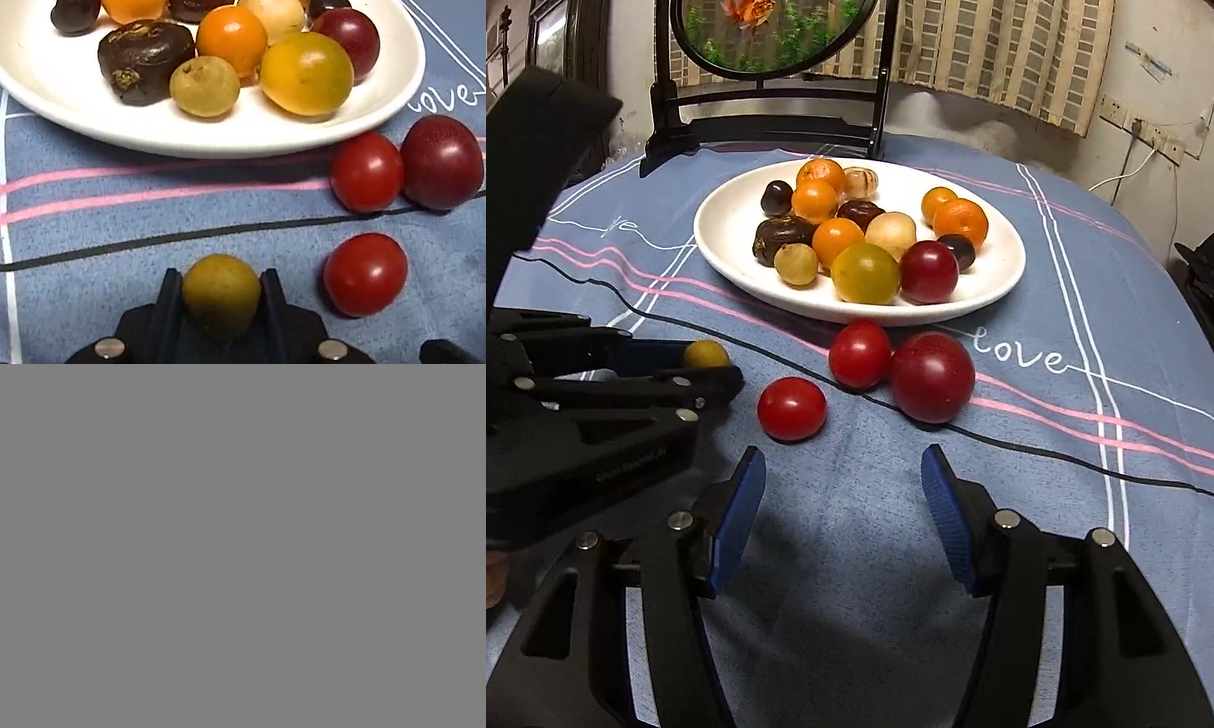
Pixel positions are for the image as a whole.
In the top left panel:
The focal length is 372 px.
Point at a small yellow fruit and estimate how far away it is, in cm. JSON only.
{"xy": [221, 293], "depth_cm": 10.5}
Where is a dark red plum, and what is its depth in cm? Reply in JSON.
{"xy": [442, 163], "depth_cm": 13.1}
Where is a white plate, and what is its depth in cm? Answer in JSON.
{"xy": [26, 66], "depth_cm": 16.3}
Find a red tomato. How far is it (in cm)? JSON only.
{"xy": [364, 273], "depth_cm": 11.2}
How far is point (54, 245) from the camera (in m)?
0.13
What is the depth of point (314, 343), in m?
0.08
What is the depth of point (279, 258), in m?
0.14
